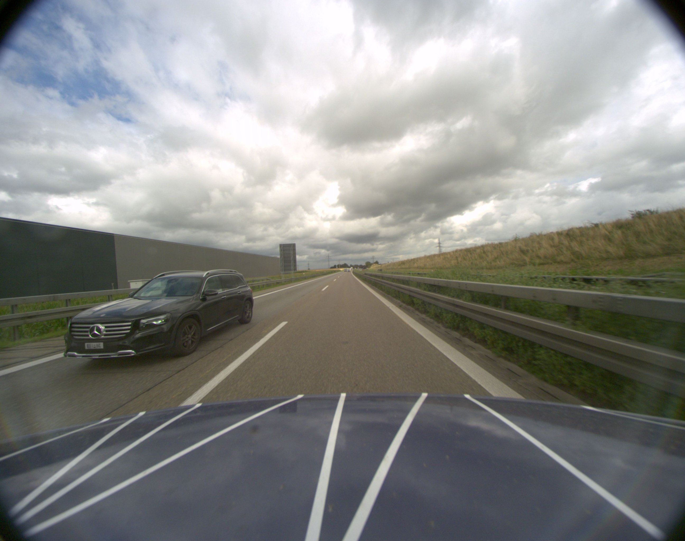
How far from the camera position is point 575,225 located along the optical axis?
3091 cm

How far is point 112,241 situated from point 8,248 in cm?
1831

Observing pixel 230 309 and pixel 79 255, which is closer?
pixel 230 309

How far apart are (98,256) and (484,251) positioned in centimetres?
8349

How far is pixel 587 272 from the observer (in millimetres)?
21607

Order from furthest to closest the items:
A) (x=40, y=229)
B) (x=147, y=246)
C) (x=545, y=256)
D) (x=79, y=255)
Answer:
(x=147, y=246), (x=79, y=255), (x=40, y=229), (x=545, y=256)

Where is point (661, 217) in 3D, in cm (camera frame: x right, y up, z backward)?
(2782, 489, -2108)

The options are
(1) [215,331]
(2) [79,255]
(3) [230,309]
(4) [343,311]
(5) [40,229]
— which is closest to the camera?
(1) [215,331]

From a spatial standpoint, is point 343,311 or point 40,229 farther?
point 40,229

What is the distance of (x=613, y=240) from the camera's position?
22762 mm

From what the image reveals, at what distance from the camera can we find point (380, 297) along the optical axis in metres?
13.8

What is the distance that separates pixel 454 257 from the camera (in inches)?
2195

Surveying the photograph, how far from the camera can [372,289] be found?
739 inches

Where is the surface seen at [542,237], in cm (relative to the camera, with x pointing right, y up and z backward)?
(2765, 492, -3352)

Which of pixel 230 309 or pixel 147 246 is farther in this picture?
pixel 147 246

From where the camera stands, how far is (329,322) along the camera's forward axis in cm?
779

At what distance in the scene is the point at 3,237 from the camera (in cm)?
4033

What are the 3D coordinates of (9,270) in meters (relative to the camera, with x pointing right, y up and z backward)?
(-56.50, 0.51, -40.67)

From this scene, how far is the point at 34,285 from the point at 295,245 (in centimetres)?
4757

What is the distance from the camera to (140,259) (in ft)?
217

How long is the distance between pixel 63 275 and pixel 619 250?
85401mm

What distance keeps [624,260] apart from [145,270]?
92.2 m

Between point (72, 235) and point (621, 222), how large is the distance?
8863 cm
